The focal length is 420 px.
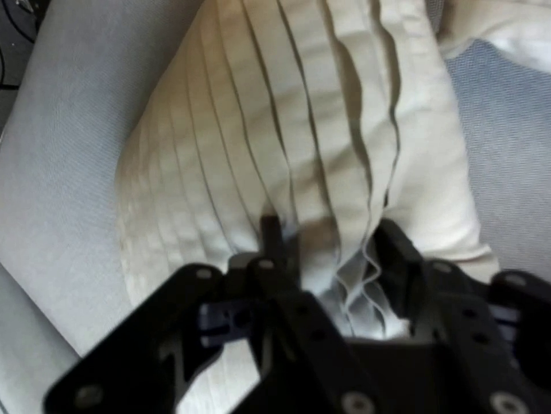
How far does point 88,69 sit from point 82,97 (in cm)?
2.8

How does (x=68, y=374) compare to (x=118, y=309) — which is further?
(x=118, y=309)

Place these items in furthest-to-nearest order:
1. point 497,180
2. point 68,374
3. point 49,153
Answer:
point 49,153
point 497,180
point 68,374

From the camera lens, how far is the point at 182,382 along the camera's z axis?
0.103 meters

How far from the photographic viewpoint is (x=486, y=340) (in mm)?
91

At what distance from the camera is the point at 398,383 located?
8.6 cm

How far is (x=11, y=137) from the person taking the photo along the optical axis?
464mm

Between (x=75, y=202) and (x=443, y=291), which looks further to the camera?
(x=75, y=202)

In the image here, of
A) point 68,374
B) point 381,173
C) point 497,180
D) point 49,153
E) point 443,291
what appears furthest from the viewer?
point 49,153

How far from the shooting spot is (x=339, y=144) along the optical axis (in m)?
0.153

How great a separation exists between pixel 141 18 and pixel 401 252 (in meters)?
0.306

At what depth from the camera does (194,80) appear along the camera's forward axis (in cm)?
19.5

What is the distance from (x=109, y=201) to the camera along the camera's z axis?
41.6 centimetres

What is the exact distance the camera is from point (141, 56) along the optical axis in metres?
0.354

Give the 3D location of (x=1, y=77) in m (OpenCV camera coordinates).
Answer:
(-0.742, -0.350, 1.089)

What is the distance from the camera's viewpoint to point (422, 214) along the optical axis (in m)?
0.159

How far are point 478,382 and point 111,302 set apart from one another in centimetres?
44.8

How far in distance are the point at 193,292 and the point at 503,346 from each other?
0.070 m

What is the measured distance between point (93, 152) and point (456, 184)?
354 mm

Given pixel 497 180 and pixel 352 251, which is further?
pixel 497 180

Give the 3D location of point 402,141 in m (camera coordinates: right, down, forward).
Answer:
(0.045, -0.023, 0.153)

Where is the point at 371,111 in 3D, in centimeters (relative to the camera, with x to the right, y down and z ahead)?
(3.3, -3.4, 15.1)

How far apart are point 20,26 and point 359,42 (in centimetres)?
113.8
